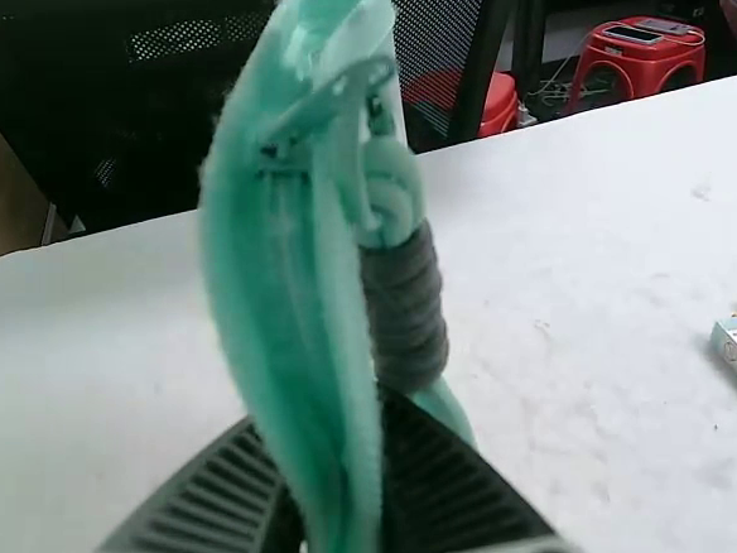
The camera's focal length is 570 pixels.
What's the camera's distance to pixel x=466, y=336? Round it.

33 cm

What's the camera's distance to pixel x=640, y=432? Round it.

28 cm

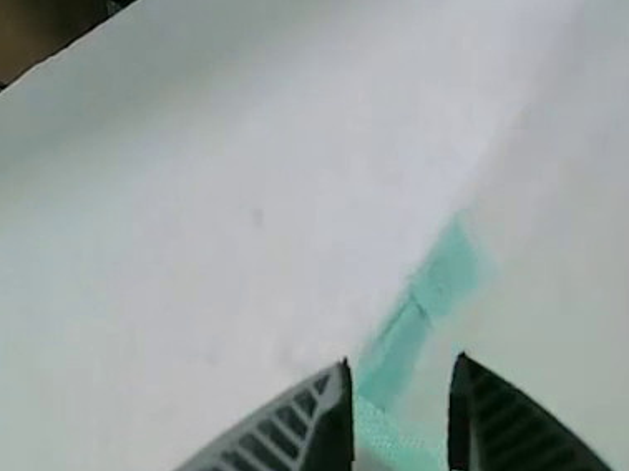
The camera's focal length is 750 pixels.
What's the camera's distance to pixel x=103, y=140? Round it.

36 cm

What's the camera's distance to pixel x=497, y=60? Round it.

26 cm

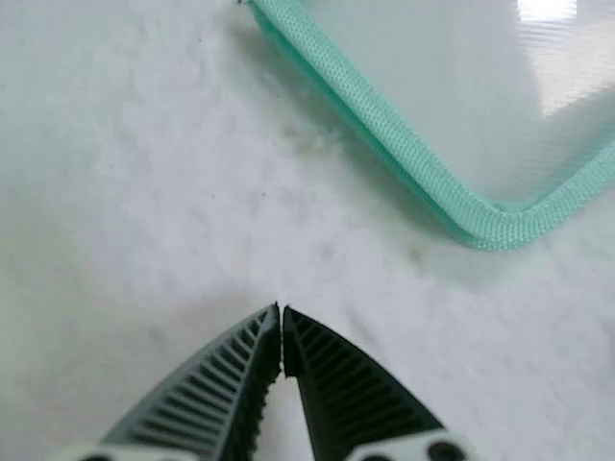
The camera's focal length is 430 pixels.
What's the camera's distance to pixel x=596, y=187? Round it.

15 cm

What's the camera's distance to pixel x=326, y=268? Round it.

16 cm

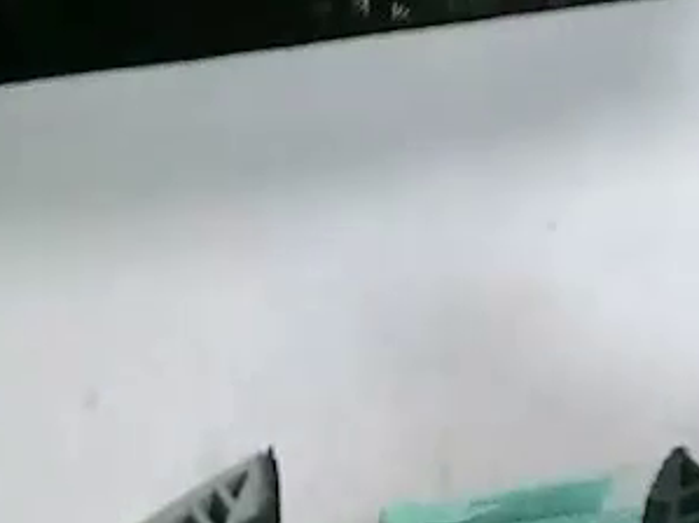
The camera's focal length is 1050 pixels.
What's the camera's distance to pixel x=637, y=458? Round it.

30 cm

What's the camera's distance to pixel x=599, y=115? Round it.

43 cm

